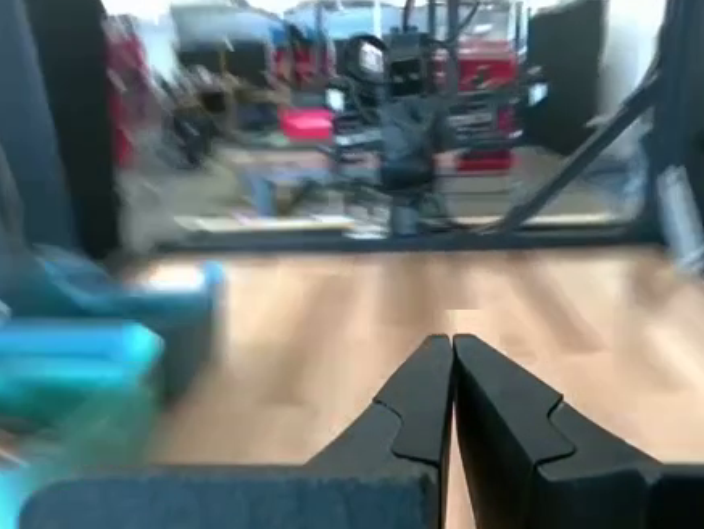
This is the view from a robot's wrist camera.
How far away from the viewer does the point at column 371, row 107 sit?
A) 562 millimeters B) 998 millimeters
A
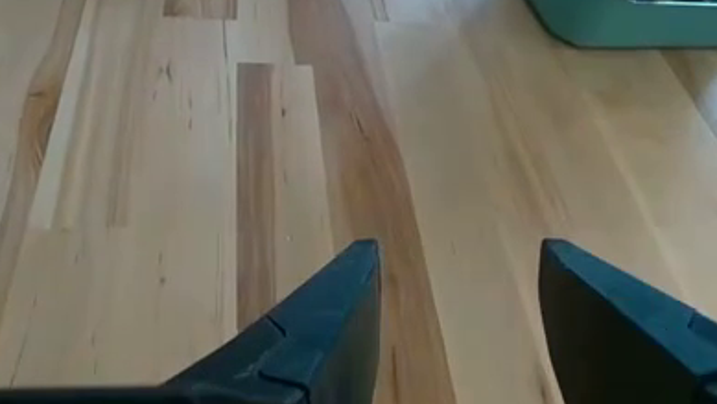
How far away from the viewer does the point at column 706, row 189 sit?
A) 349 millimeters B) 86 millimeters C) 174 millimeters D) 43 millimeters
A
